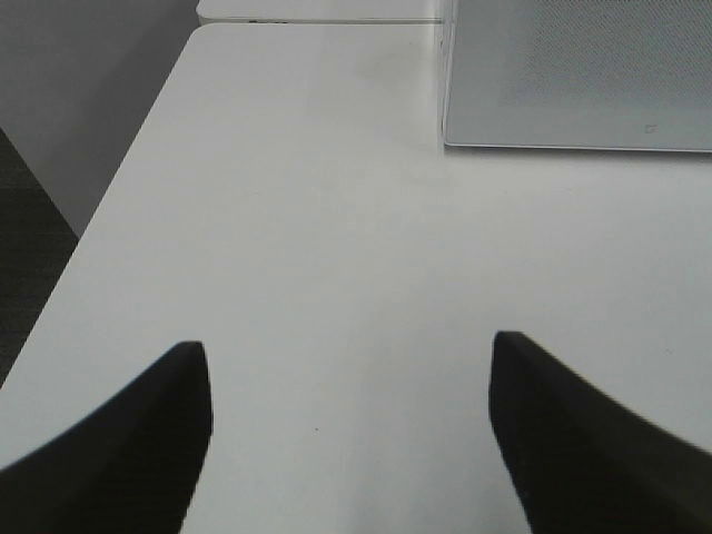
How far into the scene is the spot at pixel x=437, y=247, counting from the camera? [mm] Estimated at 468 millimetres.
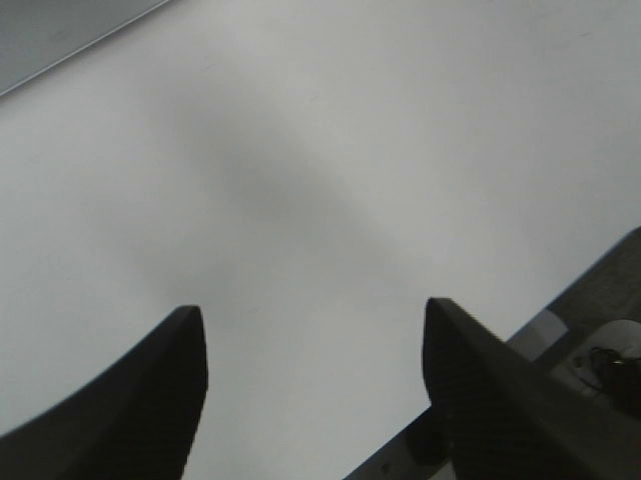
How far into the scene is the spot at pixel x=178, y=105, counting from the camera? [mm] Estimated at 341 millimetres.
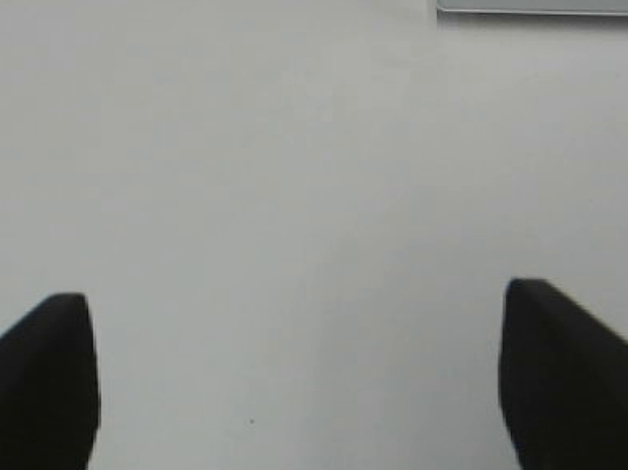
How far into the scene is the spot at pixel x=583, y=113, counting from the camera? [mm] Estimated at 479 millimetres.
